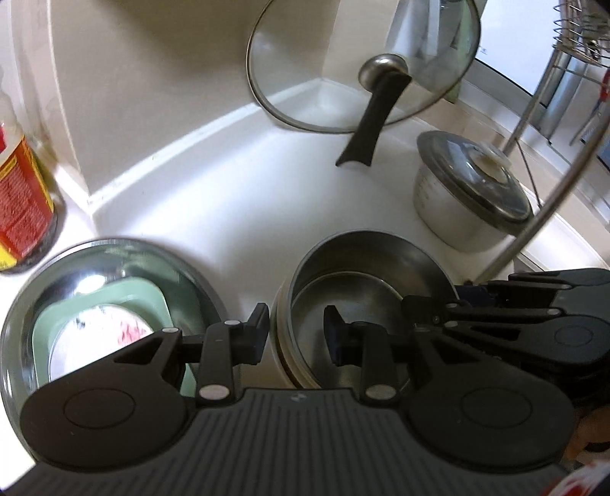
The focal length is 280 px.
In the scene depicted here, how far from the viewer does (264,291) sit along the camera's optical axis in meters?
0.251

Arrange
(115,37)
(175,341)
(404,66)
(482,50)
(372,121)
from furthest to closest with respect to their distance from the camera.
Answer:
1. (482,50)
2. (372,121)
3. (404,66)
4. (115,37)
5. (175,341)

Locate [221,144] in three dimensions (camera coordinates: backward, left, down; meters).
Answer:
(-0.325, 0.094, -0.121)

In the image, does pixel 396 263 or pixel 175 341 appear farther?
pixel 396 263

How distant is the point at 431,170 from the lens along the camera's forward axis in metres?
0.289

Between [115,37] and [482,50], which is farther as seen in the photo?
[482,50]

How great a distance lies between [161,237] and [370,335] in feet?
0.780

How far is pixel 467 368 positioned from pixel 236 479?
0.064 meters

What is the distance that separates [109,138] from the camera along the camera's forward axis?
7.60 inches

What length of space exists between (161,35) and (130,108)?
7.0cm

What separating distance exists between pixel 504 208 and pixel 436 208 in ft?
0.289

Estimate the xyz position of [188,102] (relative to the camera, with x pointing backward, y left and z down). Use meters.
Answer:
(-0.254, 0.114, -0.146)

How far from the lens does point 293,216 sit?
1.039 ft

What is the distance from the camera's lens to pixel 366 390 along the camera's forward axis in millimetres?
61

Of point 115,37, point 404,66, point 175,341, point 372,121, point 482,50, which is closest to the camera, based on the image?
point 175,341

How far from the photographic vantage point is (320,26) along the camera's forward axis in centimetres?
37.6

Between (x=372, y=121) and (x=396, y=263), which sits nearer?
(x=396, y=263)

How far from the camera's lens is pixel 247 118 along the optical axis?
346mm

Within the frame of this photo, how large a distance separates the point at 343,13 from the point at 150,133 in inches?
16.16

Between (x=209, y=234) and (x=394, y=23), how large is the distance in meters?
0.467

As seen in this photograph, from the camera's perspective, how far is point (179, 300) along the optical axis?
0.664 ft

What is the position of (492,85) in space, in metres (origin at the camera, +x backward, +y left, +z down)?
(-0.434, -0.415, -0.337)

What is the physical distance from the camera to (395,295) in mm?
192
